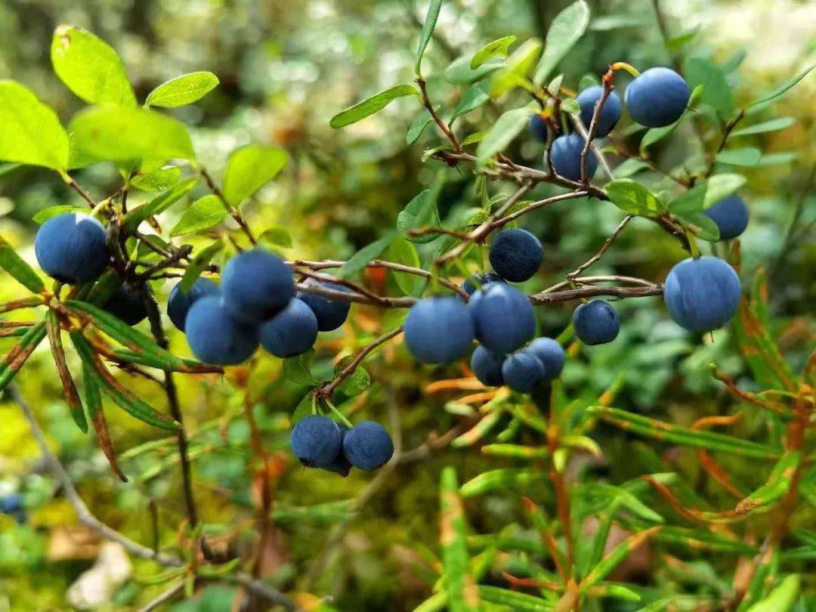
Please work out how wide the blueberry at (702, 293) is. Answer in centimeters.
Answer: 1.0 cm.
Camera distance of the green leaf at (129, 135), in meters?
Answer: 0.111 m.
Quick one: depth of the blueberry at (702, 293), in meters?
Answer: 0.135 m.
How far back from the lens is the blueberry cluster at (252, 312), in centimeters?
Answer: 12.2 cm.
